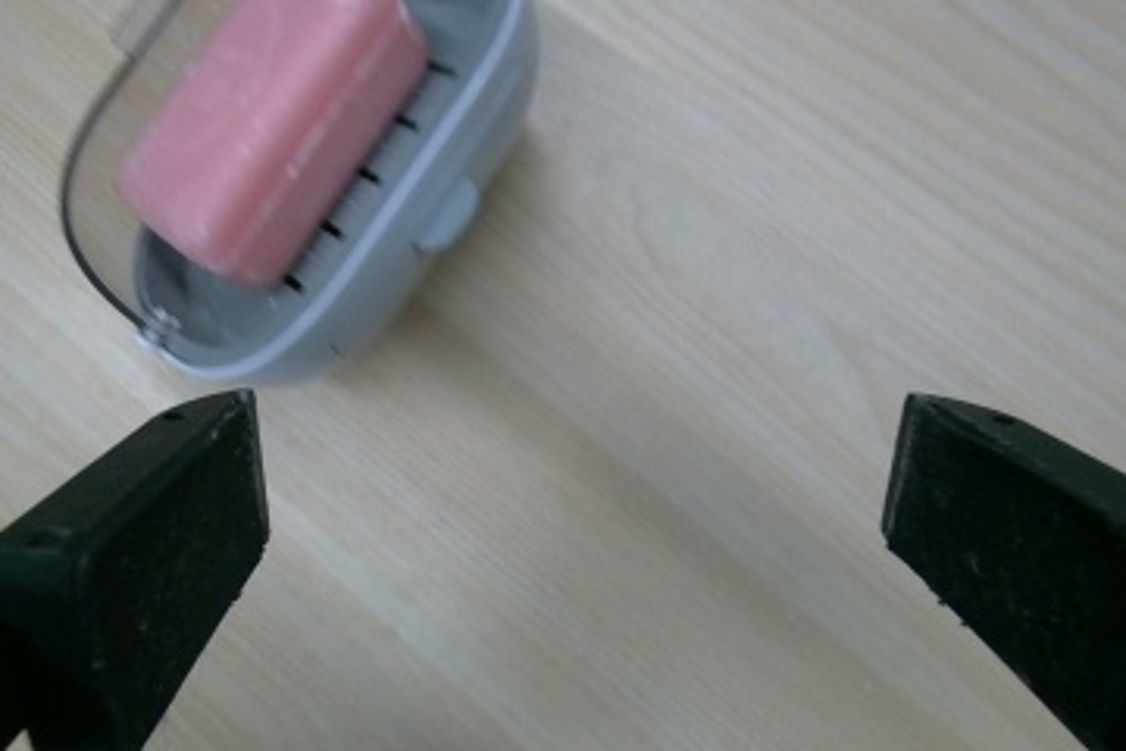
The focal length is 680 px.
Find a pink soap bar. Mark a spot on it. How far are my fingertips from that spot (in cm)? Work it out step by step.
Where the fingertips would meet: pixel (568, 414), depth ≈ 11.2 cm
Pink soap bar: pixel (292, 89), depth ≈ 14.8 cm
Ahead = object depth - fingertip depth = 14.8 - 11.2 = 3.6 cm
Right of the fingertips ≈ -5.7 cm
Down from the fingertips ≈ -6.9 cm
Total distance = √(ahead² + right² + down²) = √(3.6² + (-5.7)² + (-6.9)²) = 9.6 cm
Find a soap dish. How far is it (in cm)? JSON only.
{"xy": [242, 336], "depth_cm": 17.1}
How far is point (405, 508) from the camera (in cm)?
20.4
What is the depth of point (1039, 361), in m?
0.19
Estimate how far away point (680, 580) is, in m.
0.20
